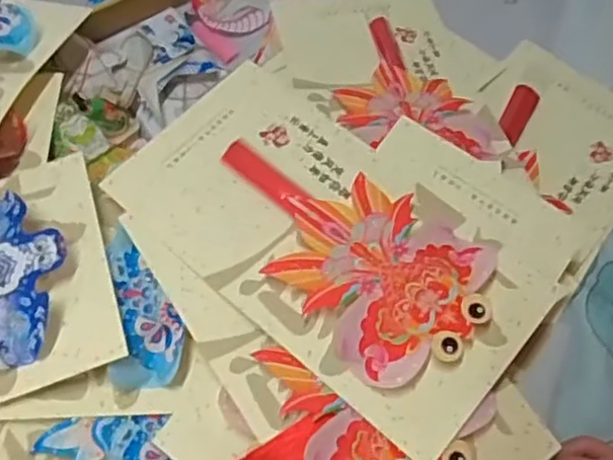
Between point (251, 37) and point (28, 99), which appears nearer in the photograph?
point (28, 99)

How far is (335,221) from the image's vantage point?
0.495 metres

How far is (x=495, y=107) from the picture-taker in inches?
25.10

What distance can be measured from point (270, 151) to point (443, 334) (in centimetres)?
20.3

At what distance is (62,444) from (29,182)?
8.04 inches

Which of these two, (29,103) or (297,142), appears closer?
(297,142)

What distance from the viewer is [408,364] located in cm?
44.8

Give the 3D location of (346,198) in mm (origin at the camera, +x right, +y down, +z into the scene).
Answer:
(31, -25, 529)

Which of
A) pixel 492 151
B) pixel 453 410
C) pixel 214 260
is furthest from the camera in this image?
pixel 492 151

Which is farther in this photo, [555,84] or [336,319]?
[555,84]

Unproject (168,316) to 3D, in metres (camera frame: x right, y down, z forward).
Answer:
(-0.102, 0.064, 0.492)

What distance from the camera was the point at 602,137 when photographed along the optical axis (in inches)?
24.96

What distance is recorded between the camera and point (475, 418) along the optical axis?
45.6 cm

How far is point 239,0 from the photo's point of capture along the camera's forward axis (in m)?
0.698

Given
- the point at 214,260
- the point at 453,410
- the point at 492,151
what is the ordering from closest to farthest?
the point at 453,410 → the point at 214,260 → the point at 492,151

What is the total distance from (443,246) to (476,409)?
120 millimetres

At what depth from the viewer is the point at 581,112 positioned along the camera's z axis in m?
0.645

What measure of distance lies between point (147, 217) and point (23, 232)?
0.295 feet

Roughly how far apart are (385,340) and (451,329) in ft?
0.150

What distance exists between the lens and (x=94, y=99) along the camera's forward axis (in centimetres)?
60.9

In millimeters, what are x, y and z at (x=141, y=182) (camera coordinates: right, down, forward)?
(-132, -38, 531)

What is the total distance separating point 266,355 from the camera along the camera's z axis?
0.471 metres

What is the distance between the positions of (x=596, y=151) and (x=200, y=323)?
1.314ft
